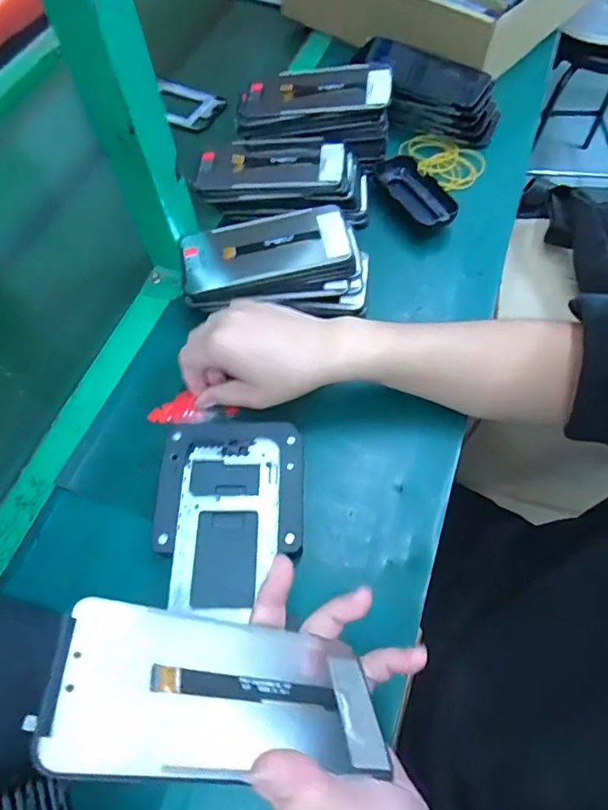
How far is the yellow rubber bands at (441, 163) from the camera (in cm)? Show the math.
Endpoints: (399, 146), (479, 178)
Physical size ≈ 10.3 cm
Apparent size = √((479 - 399)² + (178 - 146)²) = 86 px
Focal length ≈ 480 px
Depth = focal length · physical size / apparent size = 480 · 10.3 / 86 = 57.5 cm
